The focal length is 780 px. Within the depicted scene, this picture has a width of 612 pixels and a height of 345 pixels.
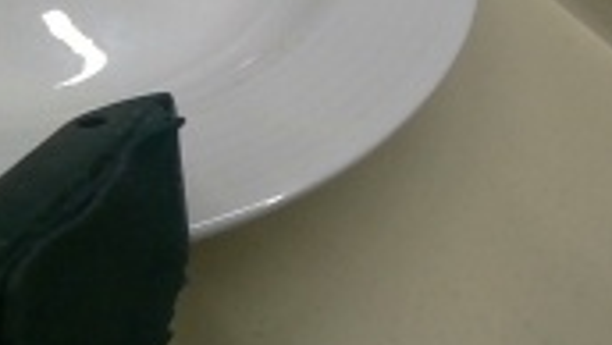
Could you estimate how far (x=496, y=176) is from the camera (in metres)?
0.18

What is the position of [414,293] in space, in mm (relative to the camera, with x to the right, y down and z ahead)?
(22, 24, 157)

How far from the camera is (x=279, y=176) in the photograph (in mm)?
121

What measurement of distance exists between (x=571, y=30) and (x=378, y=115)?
114 millimetres

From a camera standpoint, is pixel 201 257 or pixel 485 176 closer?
pixel 201 257

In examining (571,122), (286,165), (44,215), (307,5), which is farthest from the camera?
(571,122)

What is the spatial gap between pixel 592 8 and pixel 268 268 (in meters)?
0.13

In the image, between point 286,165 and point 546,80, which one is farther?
point 546,80

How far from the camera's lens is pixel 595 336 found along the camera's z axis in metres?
0.16

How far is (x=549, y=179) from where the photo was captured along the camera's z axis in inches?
7.19

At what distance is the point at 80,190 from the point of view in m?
0.08

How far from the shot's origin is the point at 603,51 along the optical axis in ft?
0.71

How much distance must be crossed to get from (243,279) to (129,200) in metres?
0.07

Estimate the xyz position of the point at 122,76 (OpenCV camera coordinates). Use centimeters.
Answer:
(-3.8, -2.1, 17.3)

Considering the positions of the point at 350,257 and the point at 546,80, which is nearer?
the point at 350,257

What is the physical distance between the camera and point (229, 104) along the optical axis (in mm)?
135

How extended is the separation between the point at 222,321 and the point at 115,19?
0.254ft

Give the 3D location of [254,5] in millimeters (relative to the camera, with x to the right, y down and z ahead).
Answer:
(-12, -38, 179)

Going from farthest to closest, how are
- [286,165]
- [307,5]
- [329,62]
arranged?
[307,5], [329,62], [286,165]

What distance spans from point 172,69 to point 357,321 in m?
0.07

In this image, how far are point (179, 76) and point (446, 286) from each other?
0.233 feet

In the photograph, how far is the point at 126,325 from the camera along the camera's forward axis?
8.3cm

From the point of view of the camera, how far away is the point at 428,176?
0.18 metres
